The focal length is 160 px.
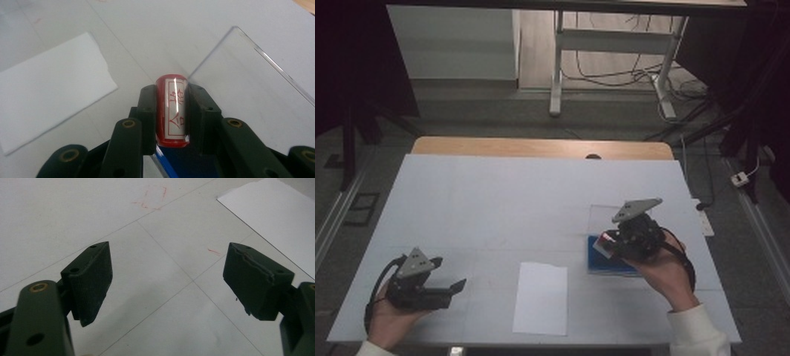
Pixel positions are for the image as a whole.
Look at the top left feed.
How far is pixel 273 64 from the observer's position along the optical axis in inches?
9.36

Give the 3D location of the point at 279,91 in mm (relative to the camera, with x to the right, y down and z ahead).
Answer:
(169, 4, 222)

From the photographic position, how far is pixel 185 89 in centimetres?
9.2

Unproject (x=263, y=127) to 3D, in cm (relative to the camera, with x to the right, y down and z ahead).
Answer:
(13.4, 4.9, 20.3)

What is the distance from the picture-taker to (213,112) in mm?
71

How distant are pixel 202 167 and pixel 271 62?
0.610ft

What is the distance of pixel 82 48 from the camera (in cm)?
23.2

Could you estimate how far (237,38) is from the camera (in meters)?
0.25

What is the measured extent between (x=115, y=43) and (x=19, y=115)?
0.495ft

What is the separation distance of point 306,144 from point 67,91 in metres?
0.31

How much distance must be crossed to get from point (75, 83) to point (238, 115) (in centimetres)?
21.5

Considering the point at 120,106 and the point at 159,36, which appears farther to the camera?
the point at 159,36

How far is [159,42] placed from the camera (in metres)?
0.24

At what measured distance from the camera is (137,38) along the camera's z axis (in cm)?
24.3

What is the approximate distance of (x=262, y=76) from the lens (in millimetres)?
229

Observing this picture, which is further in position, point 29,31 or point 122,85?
point 29,31

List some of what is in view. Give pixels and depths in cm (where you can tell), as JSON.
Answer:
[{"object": "clear sheet", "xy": [256, 92]}, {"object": "red stamp", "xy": [171, 111], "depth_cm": 8.7}]

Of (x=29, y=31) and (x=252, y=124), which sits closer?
(x=252, y=124)
